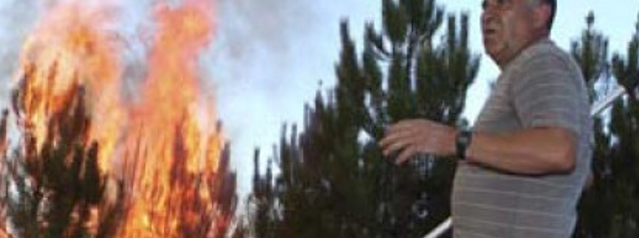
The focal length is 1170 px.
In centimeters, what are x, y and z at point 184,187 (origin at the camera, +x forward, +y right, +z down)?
(1599, -186, 95)

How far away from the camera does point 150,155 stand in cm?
1642

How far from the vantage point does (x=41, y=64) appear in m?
15.6

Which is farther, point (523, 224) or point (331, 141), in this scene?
point (331, 141)

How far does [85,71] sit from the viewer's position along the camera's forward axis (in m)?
16.5

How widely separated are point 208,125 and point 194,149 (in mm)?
546

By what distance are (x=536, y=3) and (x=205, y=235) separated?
1251cm

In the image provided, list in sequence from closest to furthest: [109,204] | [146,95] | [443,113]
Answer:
1. [443,113]
2. [109,204]
3. [146,95]

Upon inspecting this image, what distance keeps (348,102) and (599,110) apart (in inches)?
344

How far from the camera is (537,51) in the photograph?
3.09 metres

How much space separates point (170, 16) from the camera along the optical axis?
18.8 meters

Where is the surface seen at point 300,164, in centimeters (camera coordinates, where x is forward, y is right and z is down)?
(1244, -20, 49)

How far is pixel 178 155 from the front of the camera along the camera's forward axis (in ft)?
54.2

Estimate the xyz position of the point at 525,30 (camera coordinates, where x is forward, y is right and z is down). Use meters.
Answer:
(3.23, 0.56, -0.24)

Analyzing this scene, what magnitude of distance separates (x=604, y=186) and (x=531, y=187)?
894 centimetres

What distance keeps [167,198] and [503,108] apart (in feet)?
42.5

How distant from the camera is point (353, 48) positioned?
12.7m

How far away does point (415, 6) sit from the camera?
41.5 feet

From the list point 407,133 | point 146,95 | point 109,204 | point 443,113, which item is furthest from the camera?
point 146,95

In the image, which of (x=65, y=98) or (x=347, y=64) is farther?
(x=65, y=98)

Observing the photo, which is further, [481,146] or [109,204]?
[109,204]

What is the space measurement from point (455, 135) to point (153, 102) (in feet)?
48.1

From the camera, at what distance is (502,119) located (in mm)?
3181
